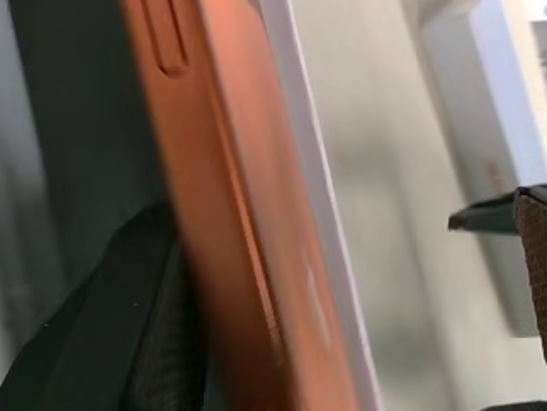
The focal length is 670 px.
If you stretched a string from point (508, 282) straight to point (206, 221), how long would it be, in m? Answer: 0.324
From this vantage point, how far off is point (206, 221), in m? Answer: 0.075
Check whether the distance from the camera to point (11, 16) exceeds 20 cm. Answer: no
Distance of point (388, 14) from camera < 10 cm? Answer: no
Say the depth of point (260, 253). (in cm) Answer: 7.6
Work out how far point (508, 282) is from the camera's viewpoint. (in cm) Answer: 36.5
